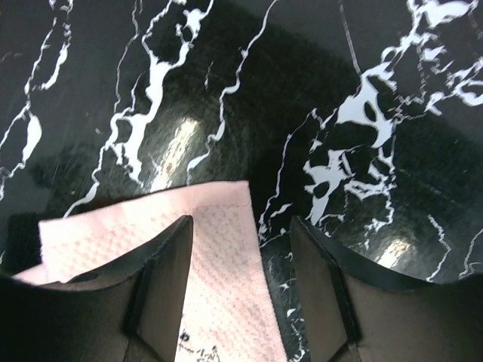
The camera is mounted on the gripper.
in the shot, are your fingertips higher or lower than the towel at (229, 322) higher
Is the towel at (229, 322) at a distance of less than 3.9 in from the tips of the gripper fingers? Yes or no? yes
